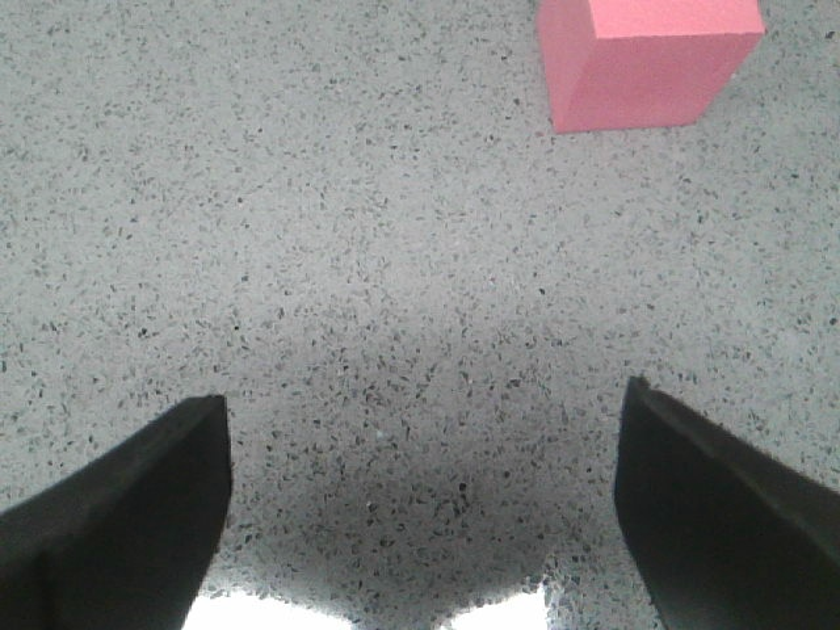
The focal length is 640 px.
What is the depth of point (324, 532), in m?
0.215
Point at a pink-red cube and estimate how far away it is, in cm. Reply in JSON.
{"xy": [628, 62], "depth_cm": 22.9}
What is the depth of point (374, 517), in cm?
21.7
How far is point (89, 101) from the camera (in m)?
0.265
